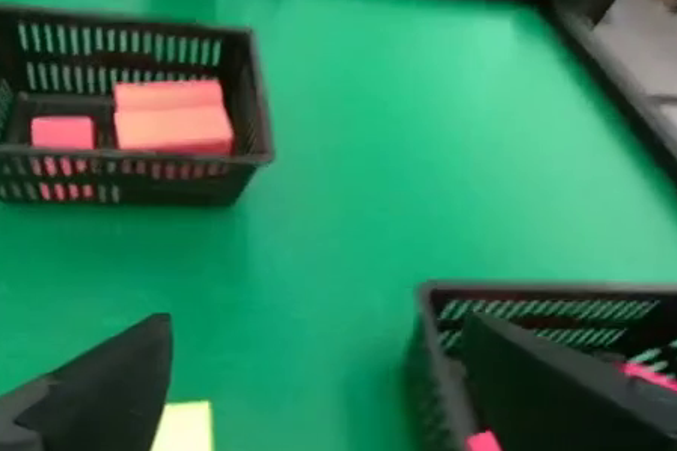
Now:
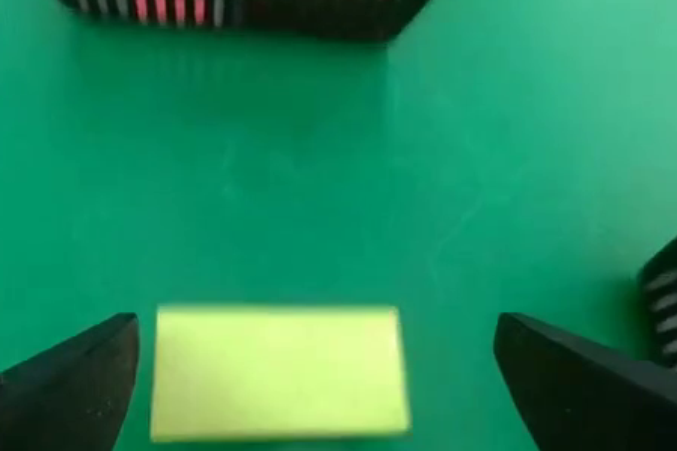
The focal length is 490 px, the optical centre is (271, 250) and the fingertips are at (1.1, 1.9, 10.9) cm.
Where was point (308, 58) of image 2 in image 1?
[169, 219]
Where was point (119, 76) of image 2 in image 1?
[30, 243]
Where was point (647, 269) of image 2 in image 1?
[402, 353]
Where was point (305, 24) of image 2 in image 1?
[164, 198]
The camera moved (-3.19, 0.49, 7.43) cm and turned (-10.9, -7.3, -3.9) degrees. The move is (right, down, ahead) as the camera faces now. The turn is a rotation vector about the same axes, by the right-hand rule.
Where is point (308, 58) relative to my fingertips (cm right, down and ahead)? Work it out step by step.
Same point in image 1: (169, 219)
Lens distortion: small
Without the rotation = (169, 219) rotated by (10.9, 7.3, 3.9) degrees = (236, 120)
Shift in x = 236 - 308 = -72 px
Pixels from centre = 236 - 271 = -35 px
Depth = (focal length · move right - pixels from centre · move ahead) / shift = (490 · (-3.19) - (-35) · 7.43) / (-72) = (-1563.1 - (-260.05)) / (-72) = -1303.05 / (-72) = 18.1 cm
Right of the camera = (x - centre x) · depth / focal length = (308 - 271) · 18.1 / 490 = 1.4 cm
Down from the camera = (y - centre y) · depth / focal length = (58 - 250) · 18.1 / 490 = -7.1 cm
From the fingertips = (right, down, depth) - fingertips = (1.4, -7.1, 18.1) - (1.1, 1.9, 10.9) = (0.3, -9.0, 7.2) cm
Between the fingers? no
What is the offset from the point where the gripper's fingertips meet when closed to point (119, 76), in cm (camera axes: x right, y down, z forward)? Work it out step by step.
Same point in image 1: (30, 243)
Lens distortion: small
Without the rotation = (30, 243) rotated by (10.9, 7.3, 3.9) degrees = (103, 137)
Shift in y = 137 - 76 = 61 px
Pixels from centre = 137 - 250 = -113 px
Depth = (focal length · move down - pixels from centre · move ahead) / shift = (490 · 0.49 - (-113) · 7.43) / 61 = (240.1 - (-839.59)) / 61 = 1079.69 / 61 = 17.7 cm
Right of the camera = (x - centre x) · depth / focal length = (119 - 271) · 17.7 / 490 = -5.5 cm
Down from the camera = (y - centre y) · depth / focal length = (76 - 250) · 17.7 / 490 = -6.3 cm
From the fingertips = (right, down, depth) - fingertips = (-5.5, -6.3, 17.7) - (1.1, 1.9, 10.9) = (-6.6, -8.2, 6.8) cm
Between the fingers? no
